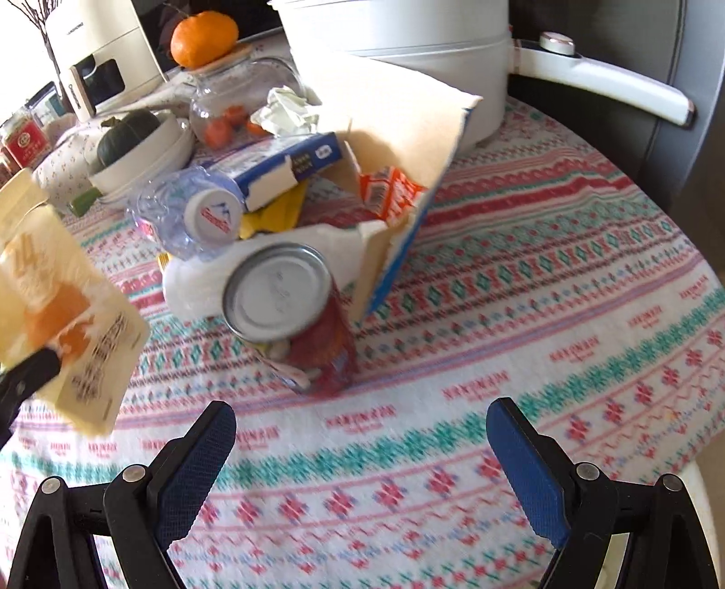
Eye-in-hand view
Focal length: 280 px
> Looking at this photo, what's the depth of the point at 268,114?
~0.256 m
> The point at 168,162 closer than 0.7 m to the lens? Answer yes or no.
Yes
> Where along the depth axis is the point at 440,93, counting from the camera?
~0.160 m
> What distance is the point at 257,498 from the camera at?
~0.154 m
